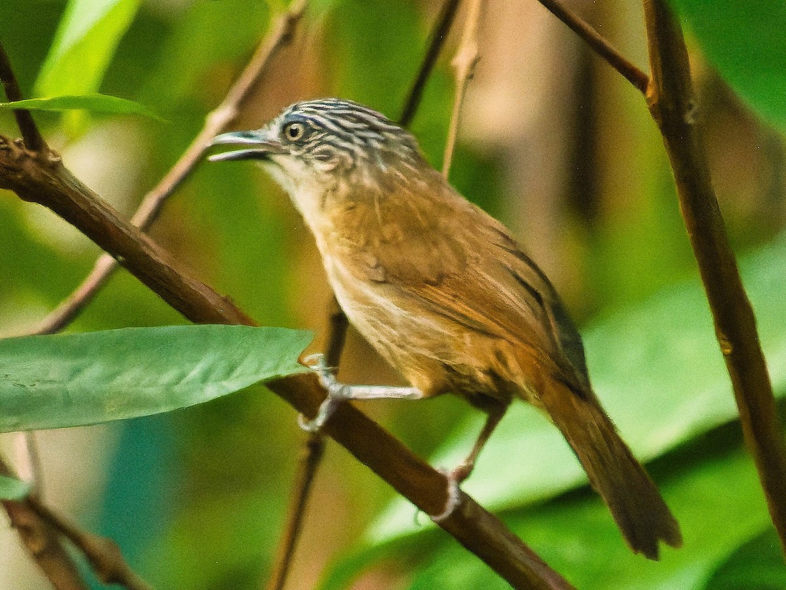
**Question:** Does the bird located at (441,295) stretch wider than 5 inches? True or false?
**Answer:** False.

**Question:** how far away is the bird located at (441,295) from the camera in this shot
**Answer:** 26.4 centimetres.

